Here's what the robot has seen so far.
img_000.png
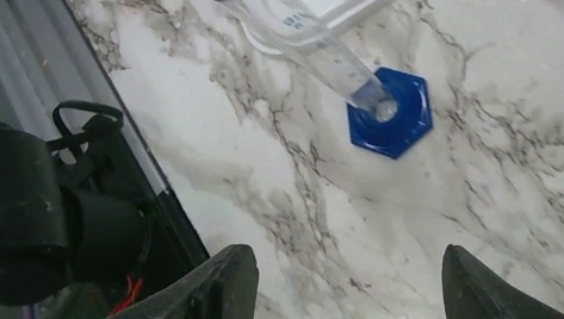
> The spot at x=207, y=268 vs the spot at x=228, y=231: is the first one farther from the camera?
no
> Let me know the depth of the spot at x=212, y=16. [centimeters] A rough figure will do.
40
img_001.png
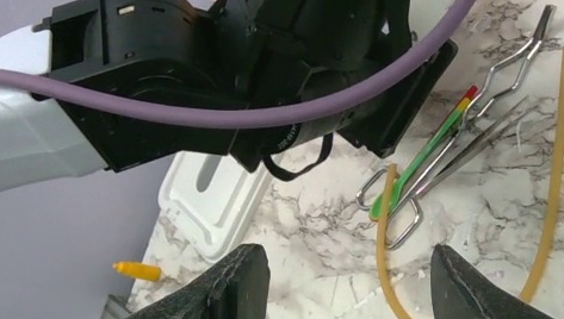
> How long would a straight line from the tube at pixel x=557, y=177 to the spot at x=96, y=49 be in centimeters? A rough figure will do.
30
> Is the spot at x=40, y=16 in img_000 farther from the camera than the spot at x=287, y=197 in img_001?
no
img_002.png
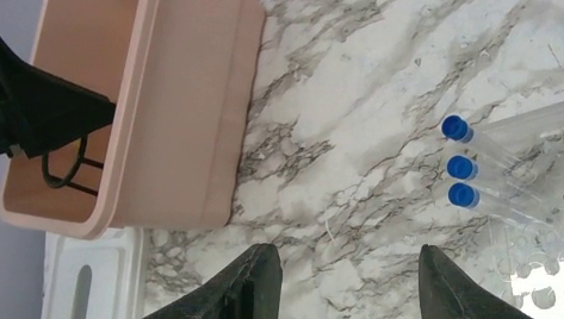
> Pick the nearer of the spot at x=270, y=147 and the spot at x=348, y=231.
spot at x=348, y=231
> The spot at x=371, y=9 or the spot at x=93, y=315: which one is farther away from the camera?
spot at x=93, y=315
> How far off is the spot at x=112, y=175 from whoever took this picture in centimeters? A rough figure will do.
42
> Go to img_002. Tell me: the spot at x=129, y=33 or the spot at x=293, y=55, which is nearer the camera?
spot at x=293, y=55
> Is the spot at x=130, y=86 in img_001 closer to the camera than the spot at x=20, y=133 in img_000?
yes
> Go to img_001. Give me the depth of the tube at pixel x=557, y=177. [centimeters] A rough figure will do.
34
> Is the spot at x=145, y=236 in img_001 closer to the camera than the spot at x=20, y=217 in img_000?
no
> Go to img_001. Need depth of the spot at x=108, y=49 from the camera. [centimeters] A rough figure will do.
24
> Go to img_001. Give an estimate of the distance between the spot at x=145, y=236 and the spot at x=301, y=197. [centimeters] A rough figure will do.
38
